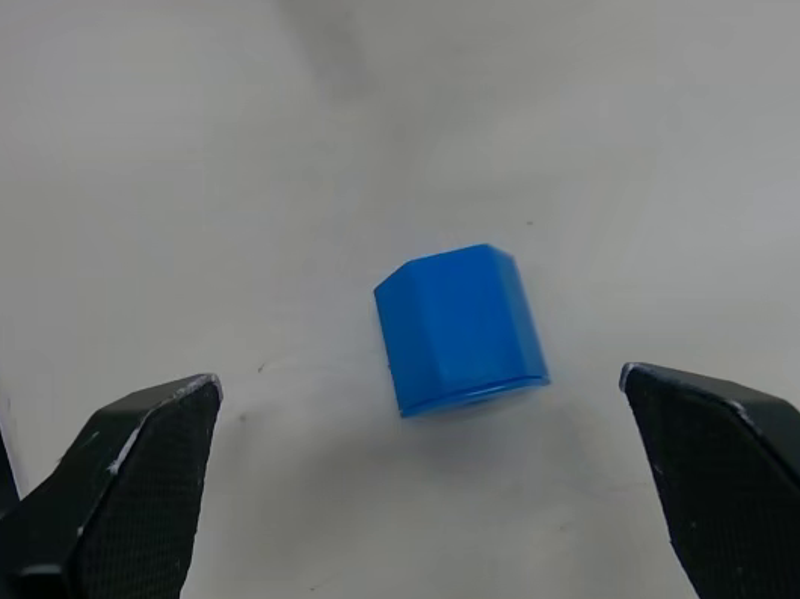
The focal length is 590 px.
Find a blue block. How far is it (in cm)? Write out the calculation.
Location: (455, 316)
Opposite edges: (442, 254), (475, 400)
Span in the image = √((475 - 442)² + (400 - 254)²) = 150 px
Actual span ≈ 3.0 cm
Depth = focal length × actual span / span in the image = 590 × 3.0 / 150 = 11.8 cm
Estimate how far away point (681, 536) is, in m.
0.09
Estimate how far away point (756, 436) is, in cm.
6.8
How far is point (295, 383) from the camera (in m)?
0.13
